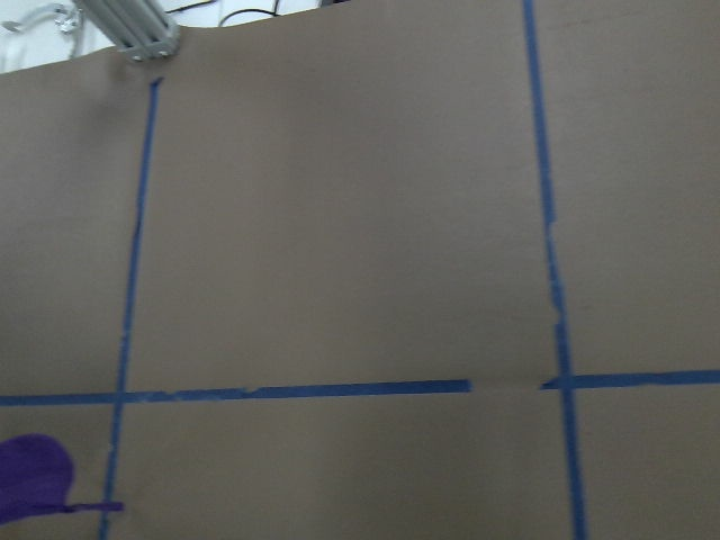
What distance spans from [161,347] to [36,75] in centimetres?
39.9

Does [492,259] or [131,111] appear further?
[131,111]

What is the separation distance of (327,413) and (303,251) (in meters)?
0.15

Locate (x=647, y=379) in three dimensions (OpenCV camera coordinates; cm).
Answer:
(21.3, 8.3, 38.7)

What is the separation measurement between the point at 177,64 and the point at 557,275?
1.511 ft

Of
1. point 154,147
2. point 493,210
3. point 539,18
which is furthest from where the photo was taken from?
point 154,147

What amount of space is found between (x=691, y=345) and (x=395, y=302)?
0.23 meters

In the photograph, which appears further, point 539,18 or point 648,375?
point 539,18

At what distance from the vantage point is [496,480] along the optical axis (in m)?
0.39

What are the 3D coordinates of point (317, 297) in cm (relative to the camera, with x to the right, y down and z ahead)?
(-3.9, 2.6, 46.7)

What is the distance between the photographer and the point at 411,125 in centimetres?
49.2

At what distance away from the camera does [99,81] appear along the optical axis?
1.981 feet

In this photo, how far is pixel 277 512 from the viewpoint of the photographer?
423 millimetres

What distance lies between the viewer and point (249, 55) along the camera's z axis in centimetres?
56.2

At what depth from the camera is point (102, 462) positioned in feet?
1.54

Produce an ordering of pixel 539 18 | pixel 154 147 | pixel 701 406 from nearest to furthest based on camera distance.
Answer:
1. pixel 701 406
2. pixel 539 18
3. pixel 154 147

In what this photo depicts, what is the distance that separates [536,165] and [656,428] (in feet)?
0.75

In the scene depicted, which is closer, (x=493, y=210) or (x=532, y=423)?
(x=532, y=423)

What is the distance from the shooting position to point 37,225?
566 millimetres

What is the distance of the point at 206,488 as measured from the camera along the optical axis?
442 mm

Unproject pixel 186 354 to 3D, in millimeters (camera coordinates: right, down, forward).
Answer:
(-162, 80, 481)

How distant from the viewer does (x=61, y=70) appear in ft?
2.05

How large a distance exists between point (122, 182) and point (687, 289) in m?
0.54
